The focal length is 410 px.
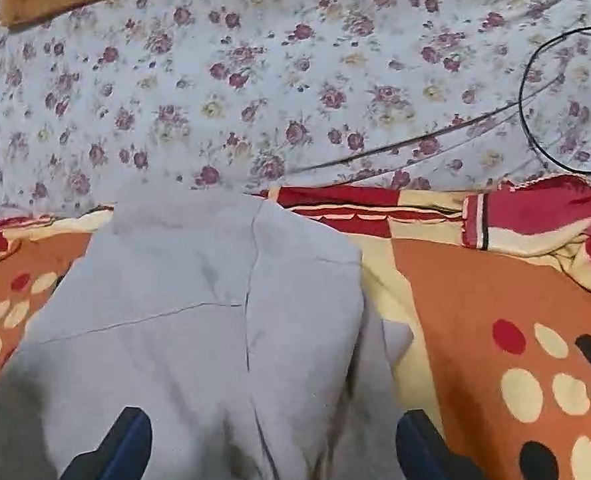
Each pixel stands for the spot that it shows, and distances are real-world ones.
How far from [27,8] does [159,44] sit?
234 millimetres

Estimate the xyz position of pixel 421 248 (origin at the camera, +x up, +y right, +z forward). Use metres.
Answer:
(-0.006, 0.117, 0.369)

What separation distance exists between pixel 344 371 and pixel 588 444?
0.172m

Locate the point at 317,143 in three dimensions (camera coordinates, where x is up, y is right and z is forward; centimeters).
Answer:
(10.9, 2.6, 45.4)

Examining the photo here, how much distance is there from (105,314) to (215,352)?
0.244 ft

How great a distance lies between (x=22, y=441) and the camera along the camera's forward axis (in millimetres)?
148

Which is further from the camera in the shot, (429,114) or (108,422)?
(429,114)

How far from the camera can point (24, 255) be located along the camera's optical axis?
16.66 inches

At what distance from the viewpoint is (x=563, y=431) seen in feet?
0.626

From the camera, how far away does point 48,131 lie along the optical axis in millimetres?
483

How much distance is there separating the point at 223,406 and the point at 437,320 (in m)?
0.182

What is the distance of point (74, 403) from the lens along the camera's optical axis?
0.529 ft

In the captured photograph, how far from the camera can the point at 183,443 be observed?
14.1 cm

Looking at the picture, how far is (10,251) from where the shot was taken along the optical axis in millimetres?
436

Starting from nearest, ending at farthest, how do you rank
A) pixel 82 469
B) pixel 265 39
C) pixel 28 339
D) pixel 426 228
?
pixel 82 469, pixel 28 339, pixel 426 228, pixel 265 39

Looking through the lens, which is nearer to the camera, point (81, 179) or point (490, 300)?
point (490, 300)

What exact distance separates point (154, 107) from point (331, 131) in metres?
0.216

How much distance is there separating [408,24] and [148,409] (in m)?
0.502

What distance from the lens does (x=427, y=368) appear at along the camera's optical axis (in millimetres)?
242

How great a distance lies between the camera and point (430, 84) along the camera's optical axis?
44.0cm

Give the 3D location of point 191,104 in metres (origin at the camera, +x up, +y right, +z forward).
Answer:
(0.167, -0.121, 0.462)

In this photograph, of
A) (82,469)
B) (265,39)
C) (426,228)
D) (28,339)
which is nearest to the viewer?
(82,469)

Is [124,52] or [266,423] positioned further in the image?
[124,52]
